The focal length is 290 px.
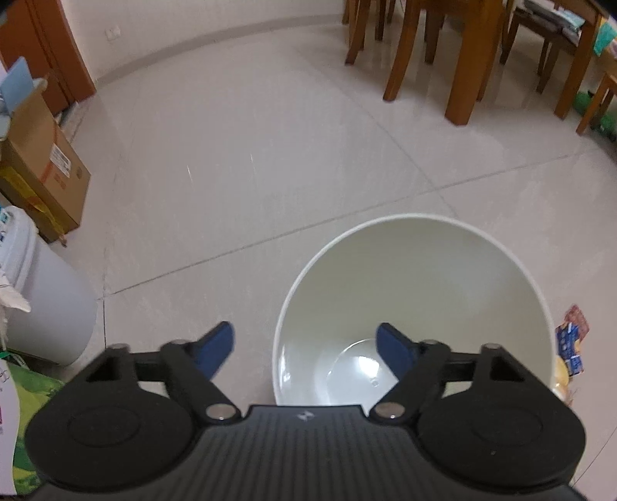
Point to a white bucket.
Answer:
(50, 301)

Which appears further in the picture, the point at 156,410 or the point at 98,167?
the point at 98,167

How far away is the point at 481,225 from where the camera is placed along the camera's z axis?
0.555 m

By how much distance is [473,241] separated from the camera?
0.241m

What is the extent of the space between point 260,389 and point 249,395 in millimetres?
22

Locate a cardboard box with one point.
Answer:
(42, 154)

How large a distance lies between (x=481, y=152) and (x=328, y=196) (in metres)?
0.491

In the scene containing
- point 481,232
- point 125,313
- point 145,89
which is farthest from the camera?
point 145,89

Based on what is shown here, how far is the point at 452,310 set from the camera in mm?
312

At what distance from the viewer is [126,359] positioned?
0.081 metres

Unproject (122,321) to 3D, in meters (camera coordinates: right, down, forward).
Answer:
(-0.360, 0.116, 0.479)

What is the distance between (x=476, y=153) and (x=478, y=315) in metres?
0.611

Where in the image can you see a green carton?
(23,389)

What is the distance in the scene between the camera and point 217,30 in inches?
47.84

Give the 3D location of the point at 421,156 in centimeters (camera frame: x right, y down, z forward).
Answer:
(29.6, -27.0, 66.9)

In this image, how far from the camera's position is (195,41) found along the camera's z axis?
1218 mm

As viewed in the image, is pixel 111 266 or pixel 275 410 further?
pixel 111 266

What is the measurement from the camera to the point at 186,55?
119.7cm

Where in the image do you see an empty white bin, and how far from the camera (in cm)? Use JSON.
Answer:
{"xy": [405, 221], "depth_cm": 24.9}

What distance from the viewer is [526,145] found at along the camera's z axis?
71.0cm

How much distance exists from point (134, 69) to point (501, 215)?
1.864 meters
